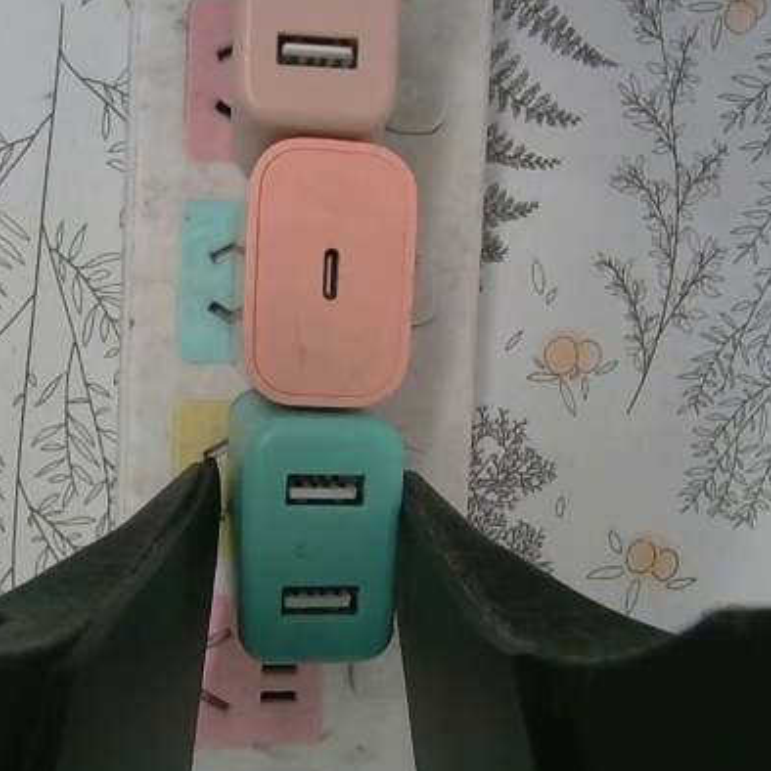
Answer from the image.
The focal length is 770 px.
Input: Suppose a pointer is wrongly resting on the salmon plug near (x=331, y=272) instead of the power strip. To fix it, should it slide left or right in the picture?
Output: right
Input: If the gripper always grabs whichever remaining object is closest to the camera, would it grab the power strip later than the pink plug near (x=312, y=18)?
Output: yes
Input: Does moving the power strip leftward, as the camera sees it, eat into the gap between it and the teal plug near (x=316, y=558)?
Output: yes
Input: Dragging both straight at the camera, does the power strip reach it after the pink plug near (x=312, y=18)?
Output: yes
